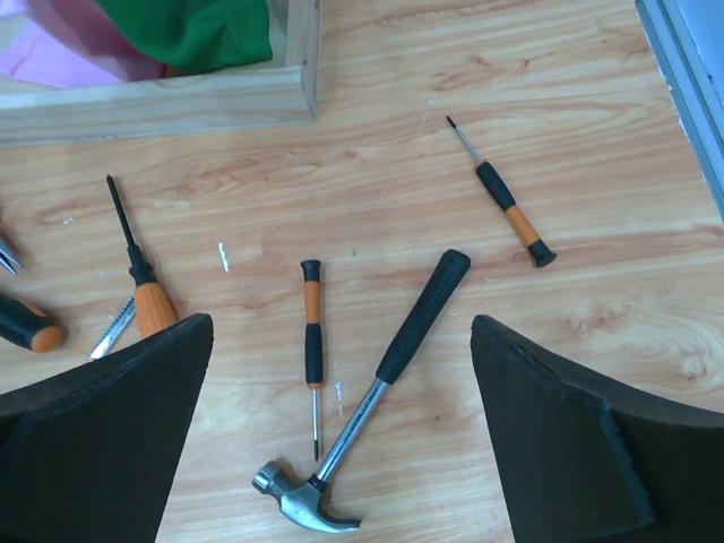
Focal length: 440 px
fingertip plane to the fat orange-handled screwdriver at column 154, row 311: 106 mm
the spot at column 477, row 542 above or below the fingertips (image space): below
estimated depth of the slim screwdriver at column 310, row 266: 332 mm
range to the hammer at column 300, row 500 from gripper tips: 188 mm
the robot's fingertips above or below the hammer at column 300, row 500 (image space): above
